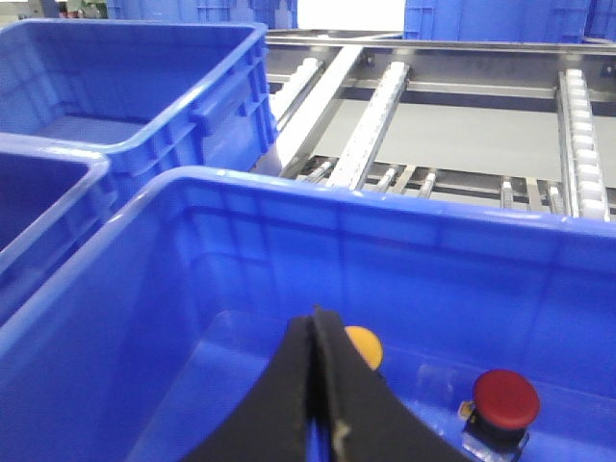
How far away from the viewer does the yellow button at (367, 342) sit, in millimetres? Close to 318mm.
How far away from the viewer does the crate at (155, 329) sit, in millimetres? Close to 359mm.
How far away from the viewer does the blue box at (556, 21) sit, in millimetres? Close to 956mm.
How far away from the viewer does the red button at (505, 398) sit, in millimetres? Close to 285mm.
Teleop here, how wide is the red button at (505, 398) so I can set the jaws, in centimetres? It measures about 4cm.
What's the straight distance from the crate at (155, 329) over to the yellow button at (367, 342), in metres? approx 0.16m
